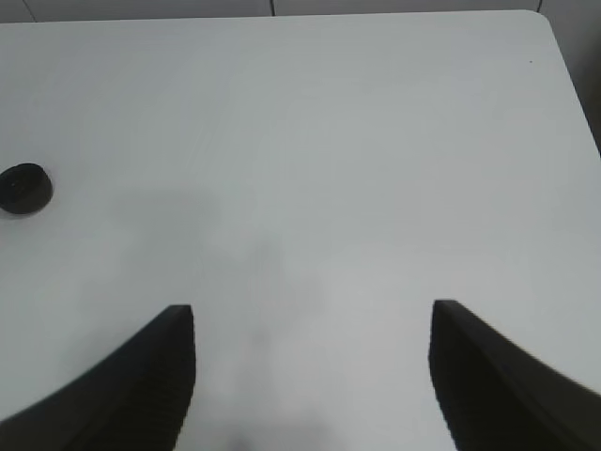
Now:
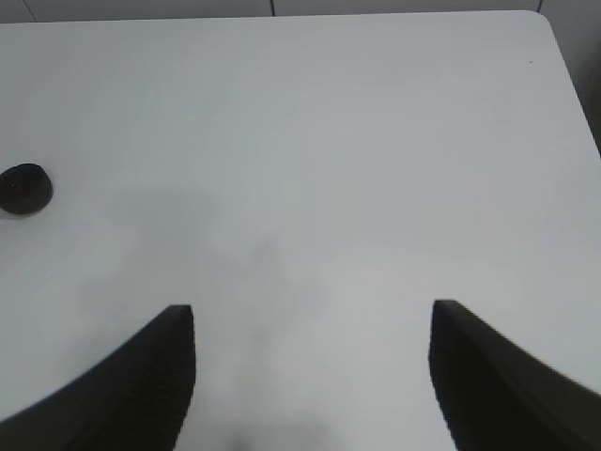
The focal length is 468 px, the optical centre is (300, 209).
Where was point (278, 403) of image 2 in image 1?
[277, 403]
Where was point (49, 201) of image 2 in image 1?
[49, 201]
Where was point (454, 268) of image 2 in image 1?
[454, 268]
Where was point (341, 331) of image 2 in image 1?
[340, 331]
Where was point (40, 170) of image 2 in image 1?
[40, 170]
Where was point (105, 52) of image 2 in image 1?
[105, 51]
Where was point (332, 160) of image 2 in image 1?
[332, 160]
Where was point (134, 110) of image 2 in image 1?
[134, 110]
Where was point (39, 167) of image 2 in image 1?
[39, 167]
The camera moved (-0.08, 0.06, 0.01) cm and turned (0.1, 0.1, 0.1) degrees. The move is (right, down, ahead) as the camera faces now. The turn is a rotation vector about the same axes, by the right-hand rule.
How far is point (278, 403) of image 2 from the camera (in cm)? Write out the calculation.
Match in image 1: (277, 403)
Lens distortion: small
Corrected for the turn = (277, 403) rotated by (-0.1, -0.1, -0.1) degrees = (277, 404)
Parallax in x = 277 − 278 = -1 px, too small to triangulate
Estimated depth ≈ 33.0 cm
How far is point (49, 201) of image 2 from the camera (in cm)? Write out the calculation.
Match in image 1: (49, 201)
Lens distortion: small
Corrected for the turn = (49, 201) rotated by (-0.1, -0.1, -0.1) degrees = (48, 202)
Parallax in x = 48 − 49 = -1 px, too small to triangulate
Estimated depth ≈ 44.1 cm
